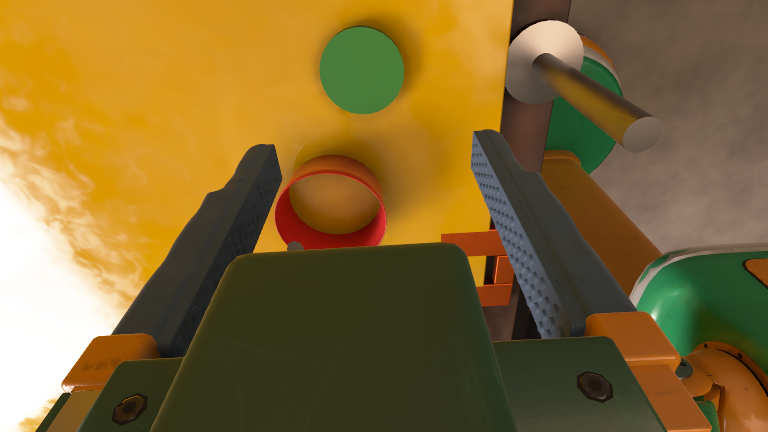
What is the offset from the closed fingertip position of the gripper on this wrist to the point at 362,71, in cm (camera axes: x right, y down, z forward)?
(-1.4, -9.4, 16.1)

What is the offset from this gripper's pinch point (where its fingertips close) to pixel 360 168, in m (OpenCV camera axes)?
(-0.018, -0.019, 0.204)

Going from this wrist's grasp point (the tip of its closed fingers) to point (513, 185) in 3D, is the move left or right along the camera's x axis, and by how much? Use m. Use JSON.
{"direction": "right", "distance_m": 0.044}

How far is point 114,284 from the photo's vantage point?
47.1 centimetres

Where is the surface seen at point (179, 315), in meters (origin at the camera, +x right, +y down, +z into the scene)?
(-0.045, 0.022, 0.087)

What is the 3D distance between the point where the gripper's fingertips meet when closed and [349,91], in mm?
190

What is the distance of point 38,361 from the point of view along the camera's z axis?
550mm

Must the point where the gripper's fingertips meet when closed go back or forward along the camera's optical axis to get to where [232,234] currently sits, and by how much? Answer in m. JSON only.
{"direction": "back", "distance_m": 0.051}

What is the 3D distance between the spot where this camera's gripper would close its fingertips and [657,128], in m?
0.15

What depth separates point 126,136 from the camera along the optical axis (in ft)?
1.21

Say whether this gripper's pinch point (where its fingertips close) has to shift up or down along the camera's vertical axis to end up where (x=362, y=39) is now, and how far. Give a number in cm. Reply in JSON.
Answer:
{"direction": "up", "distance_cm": 11.4}

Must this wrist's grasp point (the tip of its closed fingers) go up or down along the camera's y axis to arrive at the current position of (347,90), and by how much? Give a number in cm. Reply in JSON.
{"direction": "up", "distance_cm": 8.1}

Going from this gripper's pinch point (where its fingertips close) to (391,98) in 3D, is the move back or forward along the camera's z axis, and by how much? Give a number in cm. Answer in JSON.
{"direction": "forward", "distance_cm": 17.4}

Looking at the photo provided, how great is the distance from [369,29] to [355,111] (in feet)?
0.22

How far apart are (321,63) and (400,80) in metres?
0.07

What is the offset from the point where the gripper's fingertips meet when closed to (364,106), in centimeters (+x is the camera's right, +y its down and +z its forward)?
(-1.3, -7.0, 17.7)

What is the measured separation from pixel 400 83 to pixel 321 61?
0.220ft

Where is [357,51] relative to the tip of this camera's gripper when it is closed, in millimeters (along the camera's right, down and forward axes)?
(-17, -107, 152)

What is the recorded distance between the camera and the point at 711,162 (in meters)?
1.22

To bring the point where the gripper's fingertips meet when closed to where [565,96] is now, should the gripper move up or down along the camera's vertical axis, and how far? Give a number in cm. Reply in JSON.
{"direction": "up", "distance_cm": 5.7}
